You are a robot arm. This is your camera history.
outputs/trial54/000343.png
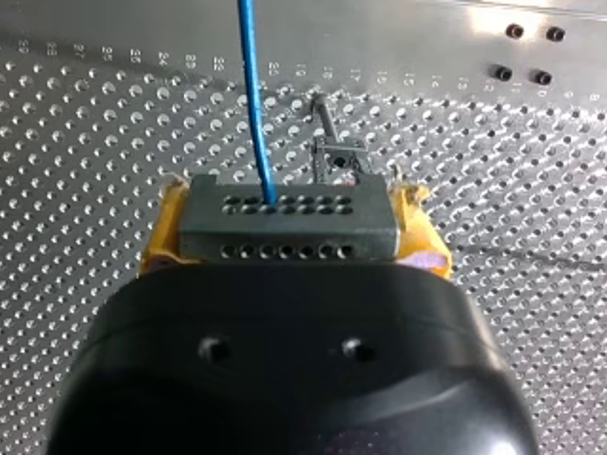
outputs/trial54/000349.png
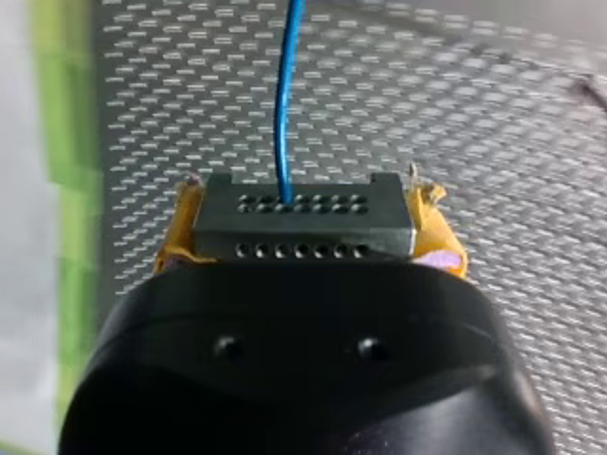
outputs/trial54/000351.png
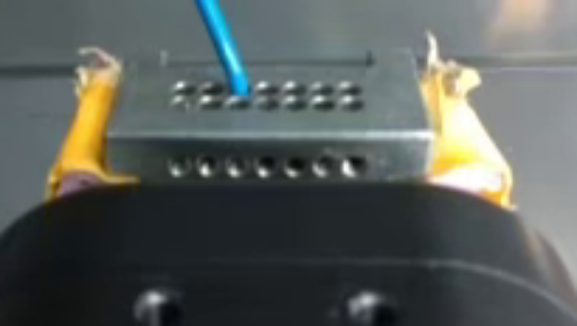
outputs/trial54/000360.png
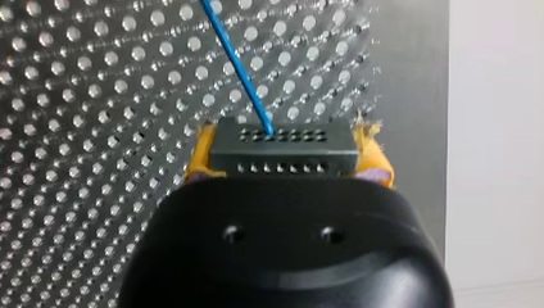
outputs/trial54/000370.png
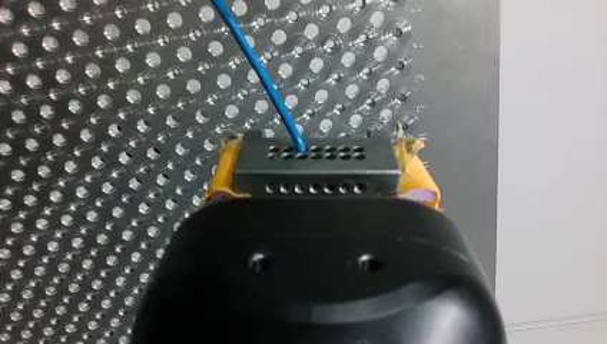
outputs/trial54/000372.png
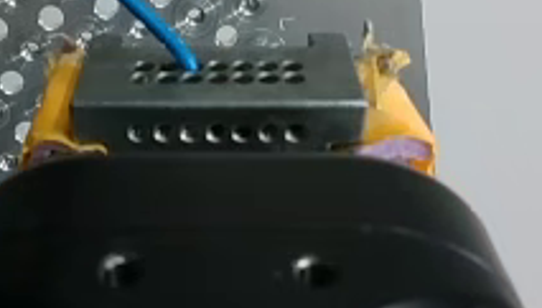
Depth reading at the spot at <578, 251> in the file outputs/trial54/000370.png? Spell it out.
Ninety-two centimetres
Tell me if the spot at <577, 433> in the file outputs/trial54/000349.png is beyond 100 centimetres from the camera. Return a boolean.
False
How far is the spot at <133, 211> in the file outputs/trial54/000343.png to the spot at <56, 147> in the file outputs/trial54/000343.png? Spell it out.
Eight centimetres
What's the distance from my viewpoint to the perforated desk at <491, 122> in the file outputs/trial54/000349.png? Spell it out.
Forty-two centimetres
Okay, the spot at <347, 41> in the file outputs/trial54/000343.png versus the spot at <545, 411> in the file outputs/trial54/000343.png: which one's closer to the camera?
The spot at <347, 41> in the file outputs/trial54/000343.png
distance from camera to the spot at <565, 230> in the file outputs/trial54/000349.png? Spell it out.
Forty-five centimetres
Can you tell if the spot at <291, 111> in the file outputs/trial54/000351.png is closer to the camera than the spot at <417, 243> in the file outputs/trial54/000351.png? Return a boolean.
False
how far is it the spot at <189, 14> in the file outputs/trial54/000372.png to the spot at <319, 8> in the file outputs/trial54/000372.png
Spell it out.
Five centimetres
